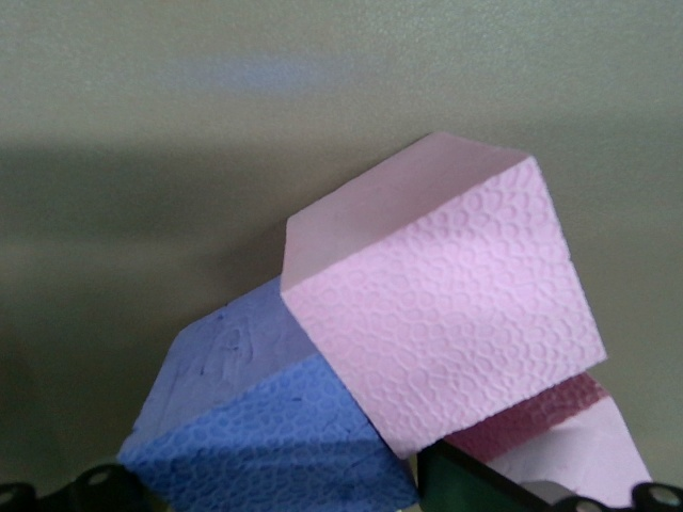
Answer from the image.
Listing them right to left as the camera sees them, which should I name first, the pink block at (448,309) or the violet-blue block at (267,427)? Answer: the pink block
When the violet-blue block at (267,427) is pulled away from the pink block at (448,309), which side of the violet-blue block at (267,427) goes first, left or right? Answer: left
